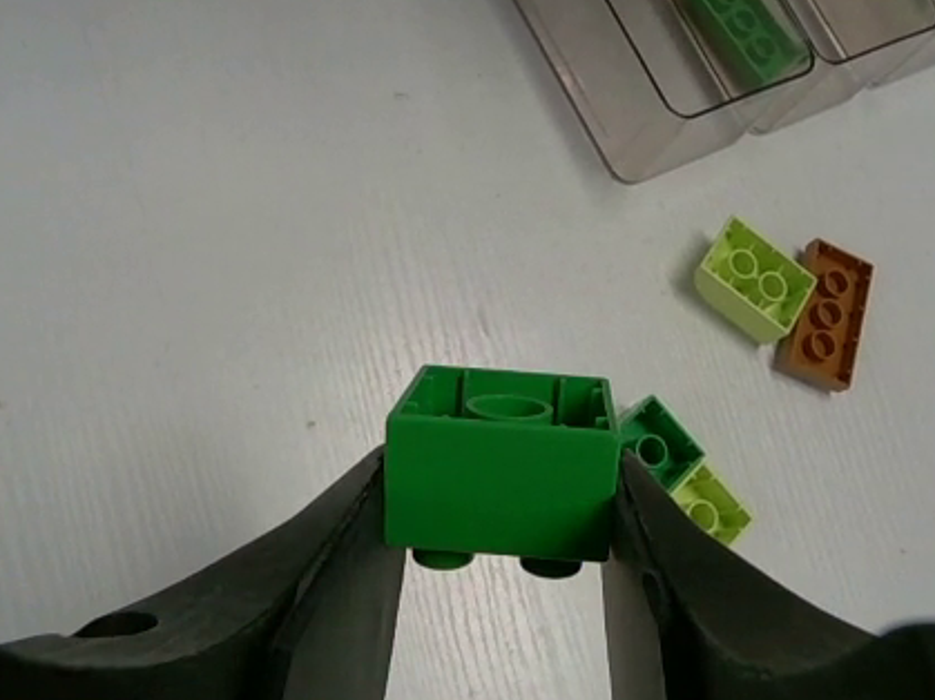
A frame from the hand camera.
Operator: To tow the green brick seen at (750, 282) toward the nearer side edge of the picture, do you pull it left?
Robot: no
Operator: A puck slides from the orange lego seen at (820, 348) horizontally toward the right border of the image. Will it go over the image's central vertical line?
Robot: no
